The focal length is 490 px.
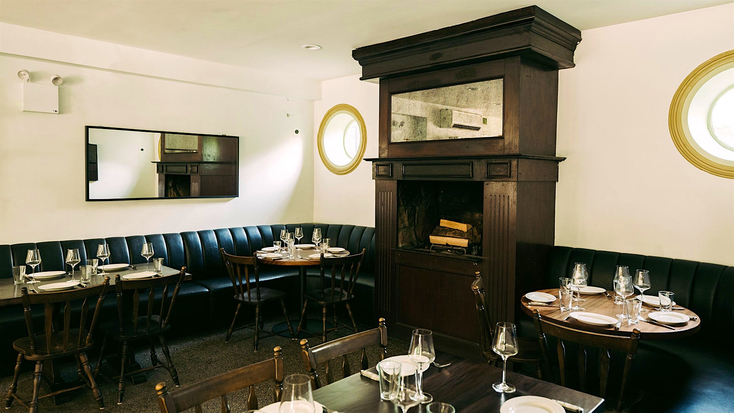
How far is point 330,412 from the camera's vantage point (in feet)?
5.08

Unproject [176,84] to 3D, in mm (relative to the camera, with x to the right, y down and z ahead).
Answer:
(-1985, -1268, 5078)

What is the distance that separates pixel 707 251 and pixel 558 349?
2067 mm

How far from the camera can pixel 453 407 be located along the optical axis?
58.6 inches

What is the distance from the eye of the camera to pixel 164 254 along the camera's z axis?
4742mm

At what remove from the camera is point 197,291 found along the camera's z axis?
448cm

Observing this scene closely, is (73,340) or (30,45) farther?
(30,45)

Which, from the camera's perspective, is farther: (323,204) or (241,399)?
(323,204)

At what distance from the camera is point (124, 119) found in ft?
15.5

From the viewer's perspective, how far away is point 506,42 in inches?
143

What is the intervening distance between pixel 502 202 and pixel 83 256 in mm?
3577

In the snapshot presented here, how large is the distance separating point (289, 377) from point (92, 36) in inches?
169

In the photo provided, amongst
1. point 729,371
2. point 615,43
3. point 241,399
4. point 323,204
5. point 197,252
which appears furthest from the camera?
point 323,204

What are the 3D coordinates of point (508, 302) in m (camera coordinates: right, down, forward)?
(1.09, 0.73, 3.73)

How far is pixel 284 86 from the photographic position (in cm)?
593

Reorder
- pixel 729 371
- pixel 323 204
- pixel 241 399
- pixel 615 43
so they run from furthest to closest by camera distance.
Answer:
pixel 323 204 > pixel 615 43 > pixel 241 399 > pixel 729 371

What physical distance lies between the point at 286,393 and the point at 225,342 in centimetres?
335

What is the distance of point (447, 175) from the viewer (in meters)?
4.04

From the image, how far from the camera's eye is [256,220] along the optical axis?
584 cm

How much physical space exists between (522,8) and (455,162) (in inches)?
48.0

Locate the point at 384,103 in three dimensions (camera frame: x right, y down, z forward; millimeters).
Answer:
(168, -973, 4629)

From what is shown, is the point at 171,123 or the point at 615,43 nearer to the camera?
the point at 615,43

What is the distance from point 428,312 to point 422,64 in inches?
84.7
